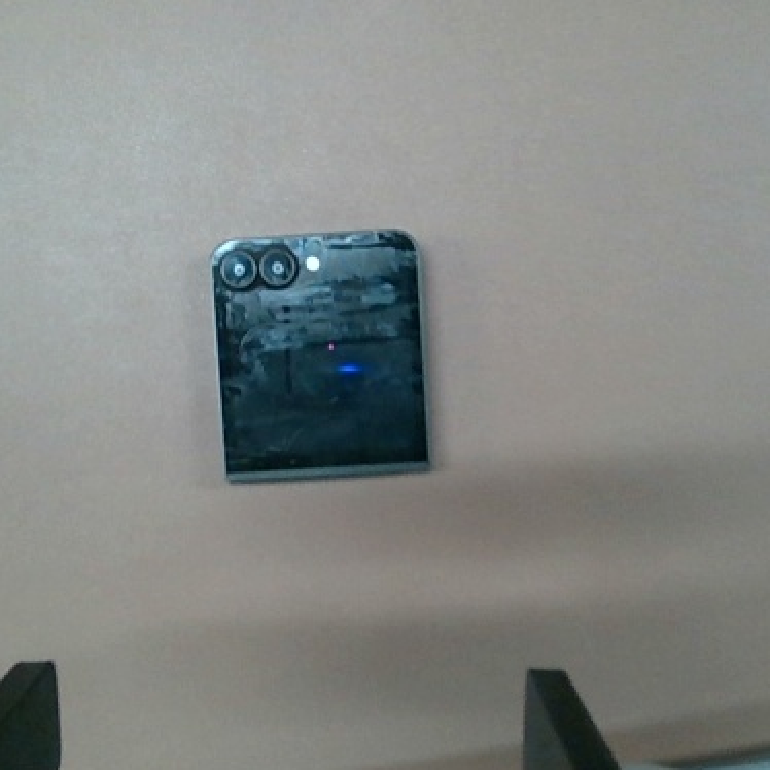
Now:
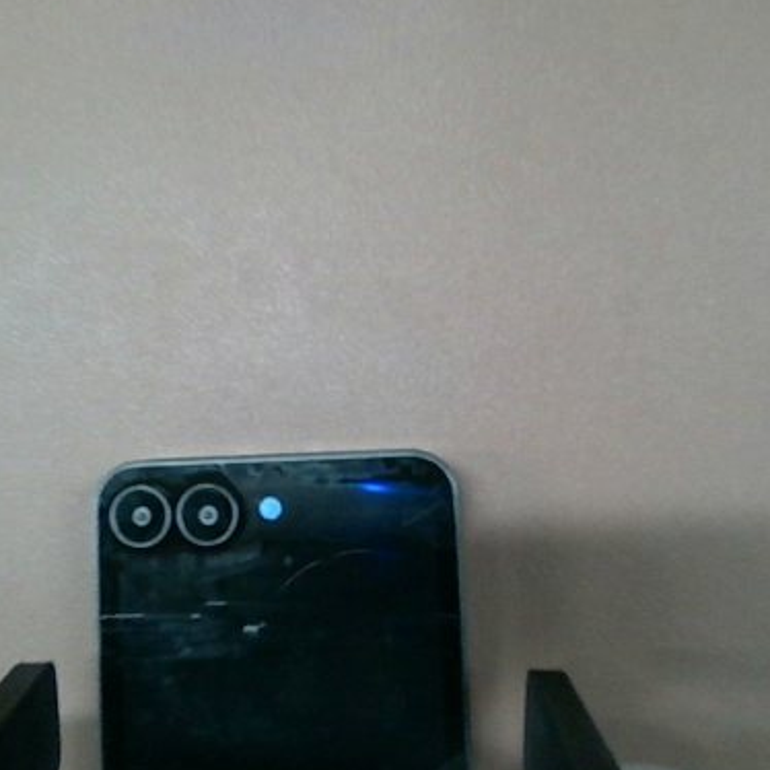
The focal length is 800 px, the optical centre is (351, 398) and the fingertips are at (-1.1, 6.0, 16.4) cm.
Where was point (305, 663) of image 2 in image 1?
[336, 353]
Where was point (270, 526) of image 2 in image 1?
[313, 274]
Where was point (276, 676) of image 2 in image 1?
[320, 358]
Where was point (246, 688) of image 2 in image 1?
[302, 365]
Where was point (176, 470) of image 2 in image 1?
[257, 243]
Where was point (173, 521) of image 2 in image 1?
[258, 272]
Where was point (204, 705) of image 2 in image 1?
[279, 376]
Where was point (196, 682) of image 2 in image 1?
[273, 366]
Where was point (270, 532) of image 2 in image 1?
[313, 277]
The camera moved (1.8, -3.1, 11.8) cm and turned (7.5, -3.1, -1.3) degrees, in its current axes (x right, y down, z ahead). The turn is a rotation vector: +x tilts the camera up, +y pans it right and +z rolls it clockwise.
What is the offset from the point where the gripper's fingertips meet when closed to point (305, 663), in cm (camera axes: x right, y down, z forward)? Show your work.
Same point in image 1: (336, 353)
Lens distortion: small
Without the rotation = (336, 353) rotated by (-7.5, 3.1, 1.3) degrees = (379, 458)
Parallax in y = 458 − 663 = -205 px
Pixels from centre = 458 − 398 = 60 px
Depth = (focal length × move down − pixels from centre × move ahead) ÷ parallax = (800 × (-3.1) − 60 × 11.8) ÷ (-205) = (-2480 − 708) ÷ (-205) = -3188 ÷ (-205) = 15.6 cm
Right of the camera = (x − centre x) × depth ÷ focal length = (305 − 351) × 15.6 ÷ 800 = -0.9 cm
Down from the camera = (y − centre y) × depth ÷ focal length = (663 − 398) × 15.6 ÷ 800 = 5.2 cm
From the fingertips = (right, down, depth) − fingertips = (-0.9, 5.2, 15.6) − (-1.1, 6.0, 16.4) = (0.2, -0.8, -0.8) cm
Between the fingers? yes
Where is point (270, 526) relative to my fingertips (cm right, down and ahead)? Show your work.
Same point in image 1: (313, 274)
Lens distortion: small
Without the rotation = (313, 274) rotated by (-7.5, 3.1, 1.3) degrees = (358, 379)
Parallax in y = 379 − 526 = -147 px
Pixels from centre = 379 − 398 = -19 px
Depth = (focal length × move down − pixels from centre × move ahead) ÷ parallax = (800 × (-3.1) − (-19) × 11.8) ÷ (-147) = (-2480 − (-224.2)) ÷ (-147) = -2255.8 ÷ (-147) = 15.3 cm
Right of the camera = (x − centre x) × depth ÷ focal length = (270 − 351) × 15.3 ÷ 800 = -1.5 cm
Down from the camera = (y − centre y) × depth ÷ focal length = (526 − 398) × 15.3 ÷ 800 = 2.4 cm
From the fingertips = (right, down, depth) − fingertips = (-1.5, 2.4, 15.3) − (-1.1, 6.0, 16.4) = (-0.4, -3.6, -1.1) cm
Between the fingers? no
